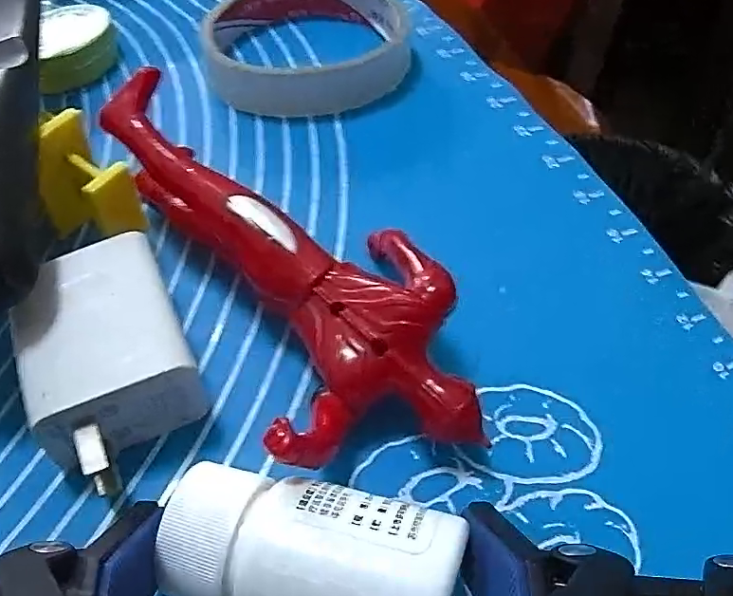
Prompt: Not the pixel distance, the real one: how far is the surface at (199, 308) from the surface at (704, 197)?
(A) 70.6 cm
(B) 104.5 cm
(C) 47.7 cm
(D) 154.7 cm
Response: (C)

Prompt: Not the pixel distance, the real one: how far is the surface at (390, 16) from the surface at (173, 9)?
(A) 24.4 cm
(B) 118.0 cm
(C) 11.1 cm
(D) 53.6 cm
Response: (C)

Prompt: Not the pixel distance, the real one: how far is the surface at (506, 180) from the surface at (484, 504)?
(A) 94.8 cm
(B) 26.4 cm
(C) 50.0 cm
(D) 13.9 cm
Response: (D)

